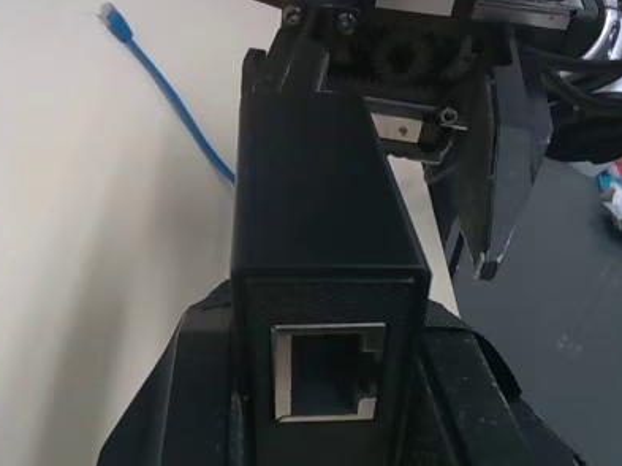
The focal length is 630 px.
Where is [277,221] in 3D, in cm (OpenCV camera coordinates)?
(-0.4, -0.1, 7.5)

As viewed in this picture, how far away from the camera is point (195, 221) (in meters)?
0.364

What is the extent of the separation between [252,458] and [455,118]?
123 mm

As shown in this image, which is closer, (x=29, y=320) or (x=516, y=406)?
(x=516, y=406)

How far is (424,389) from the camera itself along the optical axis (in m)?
0.071

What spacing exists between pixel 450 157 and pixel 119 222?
210mm

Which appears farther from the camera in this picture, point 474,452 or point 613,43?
point 613,43

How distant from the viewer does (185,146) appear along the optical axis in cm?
41.7

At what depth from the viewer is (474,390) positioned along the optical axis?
0.069 meters

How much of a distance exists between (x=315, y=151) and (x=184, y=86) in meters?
0.407

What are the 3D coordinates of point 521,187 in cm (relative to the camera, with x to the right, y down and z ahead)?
(5.0, -1.1, 15.4)

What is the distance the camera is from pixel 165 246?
0.339 metres

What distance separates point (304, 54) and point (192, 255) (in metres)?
0.195

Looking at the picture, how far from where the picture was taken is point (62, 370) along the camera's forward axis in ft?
0.854

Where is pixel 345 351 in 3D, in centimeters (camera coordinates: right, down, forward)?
(0.4, 1.3, 7.1)

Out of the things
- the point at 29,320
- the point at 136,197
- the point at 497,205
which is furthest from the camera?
the point at 136,197

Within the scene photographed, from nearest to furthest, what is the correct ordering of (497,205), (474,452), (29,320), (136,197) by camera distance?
1. (474,452)
2. (497,205)
3. (29,320)
4. (136,197)

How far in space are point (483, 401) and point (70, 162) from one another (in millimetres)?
341

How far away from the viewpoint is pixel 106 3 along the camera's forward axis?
0.520 meters

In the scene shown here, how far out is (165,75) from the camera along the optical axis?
47.4 cm

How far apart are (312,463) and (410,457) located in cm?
1.2

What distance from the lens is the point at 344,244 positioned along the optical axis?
70mm

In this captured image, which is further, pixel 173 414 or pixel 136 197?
pixel 136 197
